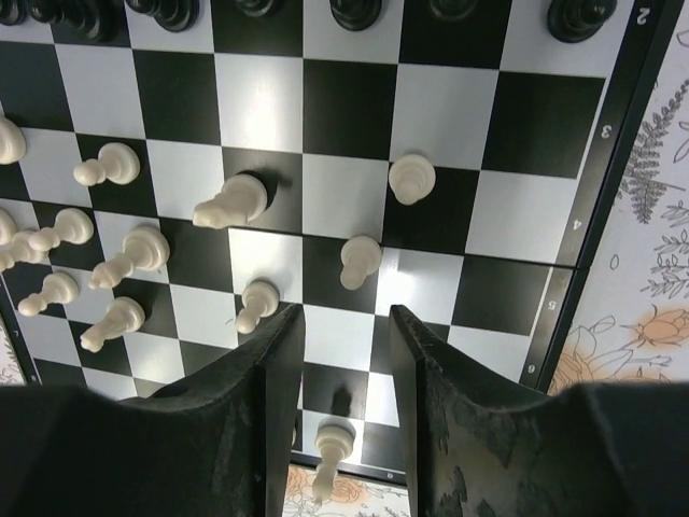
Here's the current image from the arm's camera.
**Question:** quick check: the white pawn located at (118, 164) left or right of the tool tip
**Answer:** Left.

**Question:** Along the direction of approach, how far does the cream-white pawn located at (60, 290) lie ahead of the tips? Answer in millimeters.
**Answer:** Around 37 mm.

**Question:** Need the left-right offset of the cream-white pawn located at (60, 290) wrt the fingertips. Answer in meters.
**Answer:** Left 0.134 m.

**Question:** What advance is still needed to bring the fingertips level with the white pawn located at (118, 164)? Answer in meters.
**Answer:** Around 0.052 m.

